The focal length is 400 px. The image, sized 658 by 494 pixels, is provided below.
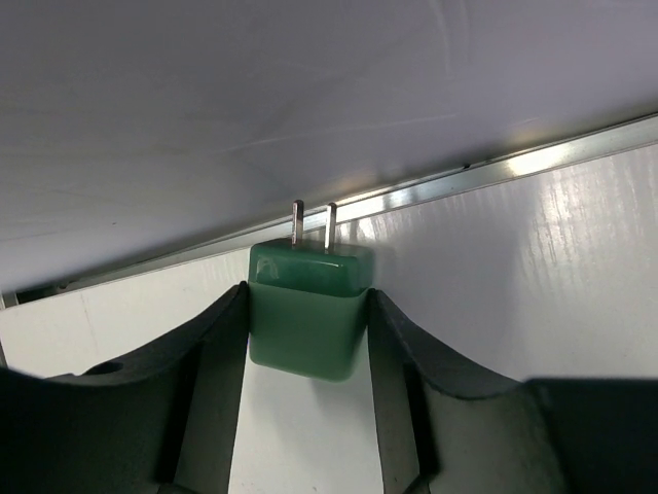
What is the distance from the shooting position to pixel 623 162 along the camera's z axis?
12.0 centimetres

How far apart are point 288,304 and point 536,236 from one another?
0.085m

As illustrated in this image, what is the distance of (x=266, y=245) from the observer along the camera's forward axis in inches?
5.63

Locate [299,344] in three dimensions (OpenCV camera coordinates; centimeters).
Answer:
(-1.0, 3.3, 13.9)

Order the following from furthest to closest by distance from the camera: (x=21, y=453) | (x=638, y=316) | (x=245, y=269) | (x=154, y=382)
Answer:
(x=245, y=269), (x=638, y=316), (x=154, y=382), (x=21, y=453)

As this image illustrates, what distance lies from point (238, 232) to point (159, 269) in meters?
0.047

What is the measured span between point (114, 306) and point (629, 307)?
0.710ft

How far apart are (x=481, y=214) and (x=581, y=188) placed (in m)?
0.030

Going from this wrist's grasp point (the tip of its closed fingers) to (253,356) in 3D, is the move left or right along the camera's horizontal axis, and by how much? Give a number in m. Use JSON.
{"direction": "left", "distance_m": 0.021}

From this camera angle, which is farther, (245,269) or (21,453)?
(245,269)

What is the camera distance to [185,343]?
0.091 meters

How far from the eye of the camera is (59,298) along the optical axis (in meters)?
0.216

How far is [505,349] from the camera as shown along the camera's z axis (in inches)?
5.46

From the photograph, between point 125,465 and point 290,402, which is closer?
point 125,465

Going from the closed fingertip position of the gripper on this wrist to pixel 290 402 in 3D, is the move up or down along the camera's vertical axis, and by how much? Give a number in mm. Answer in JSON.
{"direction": "down", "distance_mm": 48}

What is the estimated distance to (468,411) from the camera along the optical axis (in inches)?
1.80

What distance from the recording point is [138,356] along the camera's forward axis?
0.083 meters

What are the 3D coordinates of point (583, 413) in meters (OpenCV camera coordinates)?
(0.020, 0.013, 0.032)

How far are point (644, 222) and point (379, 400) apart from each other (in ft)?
0.315

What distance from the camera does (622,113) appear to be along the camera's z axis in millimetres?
115

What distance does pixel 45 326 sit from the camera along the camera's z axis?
22.3cm

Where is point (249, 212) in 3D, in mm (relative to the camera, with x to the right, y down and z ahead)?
(-29, -14, 148)

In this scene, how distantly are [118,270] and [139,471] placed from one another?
0.159 m

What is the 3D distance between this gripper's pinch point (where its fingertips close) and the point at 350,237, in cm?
2.7

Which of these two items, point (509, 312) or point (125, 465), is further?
point (509, 312)

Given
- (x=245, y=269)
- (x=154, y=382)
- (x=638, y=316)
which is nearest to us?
(x=154, y=382)

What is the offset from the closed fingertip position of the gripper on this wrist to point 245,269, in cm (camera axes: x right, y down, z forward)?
(-2.9, -0.9, 2.2)
